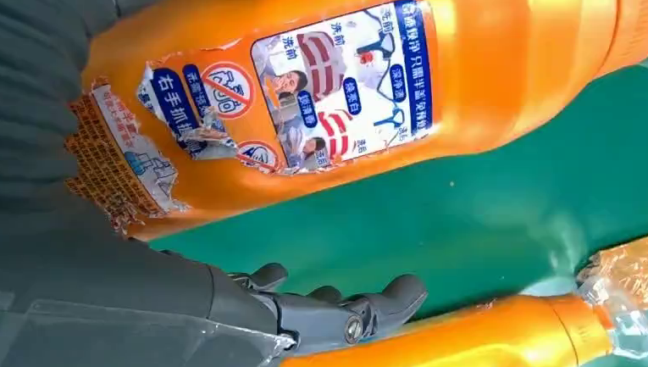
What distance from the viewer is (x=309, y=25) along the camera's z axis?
10.5 cm

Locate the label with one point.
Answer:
(342, 76)

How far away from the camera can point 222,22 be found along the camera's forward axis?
0.105 meters

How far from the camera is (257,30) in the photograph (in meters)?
0.104

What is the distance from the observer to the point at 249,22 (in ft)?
0.344

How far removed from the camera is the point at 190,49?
0.105 meters

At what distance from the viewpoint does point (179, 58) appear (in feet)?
0.347
